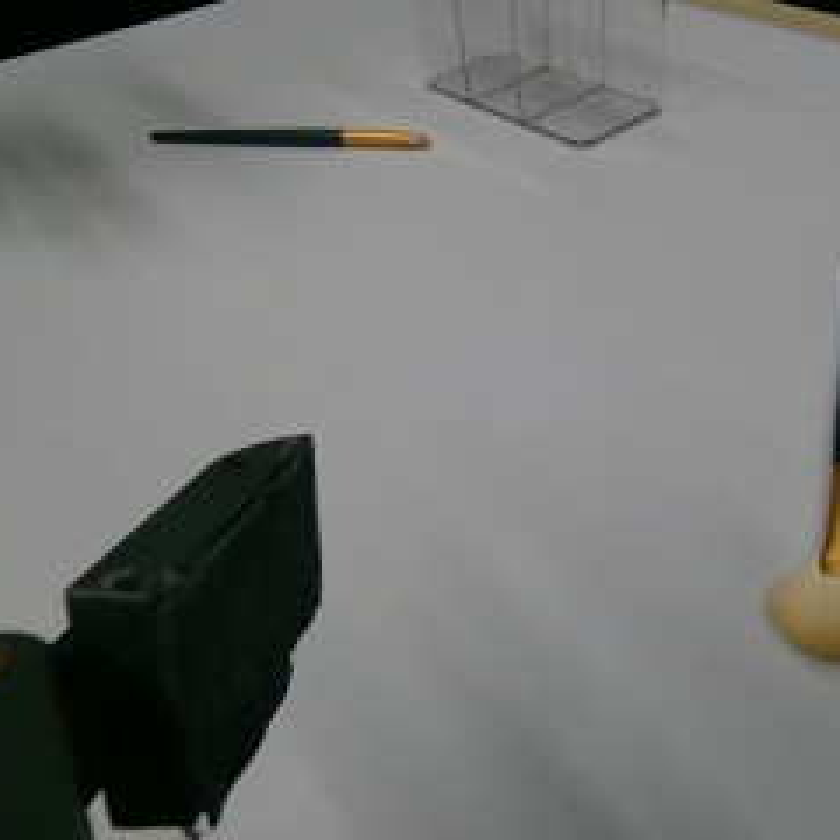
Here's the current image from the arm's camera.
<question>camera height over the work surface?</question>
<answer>around 16.5 cm</answer>
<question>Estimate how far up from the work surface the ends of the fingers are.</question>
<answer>around 8.0 cm</answer>
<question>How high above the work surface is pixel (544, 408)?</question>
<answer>around 0.0 cm</answer>
